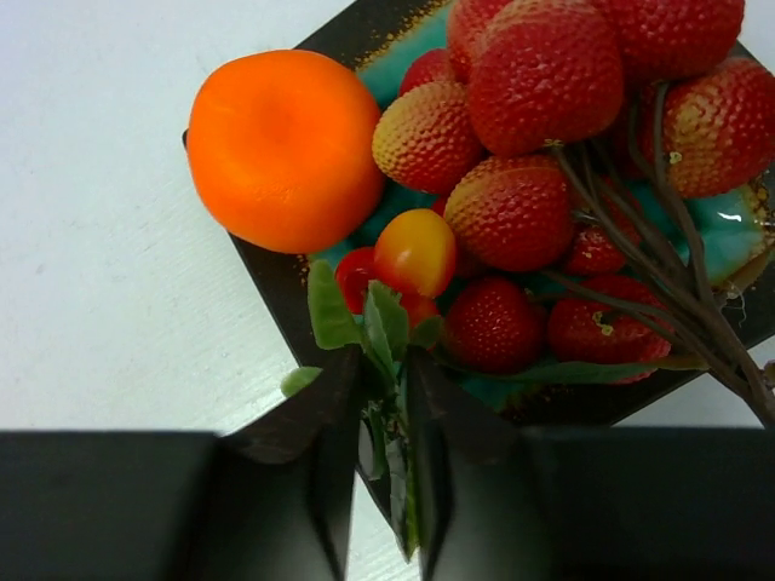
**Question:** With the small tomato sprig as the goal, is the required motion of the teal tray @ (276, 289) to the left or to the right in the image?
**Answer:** Right

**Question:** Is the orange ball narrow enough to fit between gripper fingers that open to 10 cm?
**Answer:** Yep

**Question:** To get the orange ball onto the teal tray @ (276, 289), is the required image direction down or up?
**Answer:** Down

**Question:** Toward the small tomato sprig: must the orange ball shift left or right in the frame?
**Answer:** Right

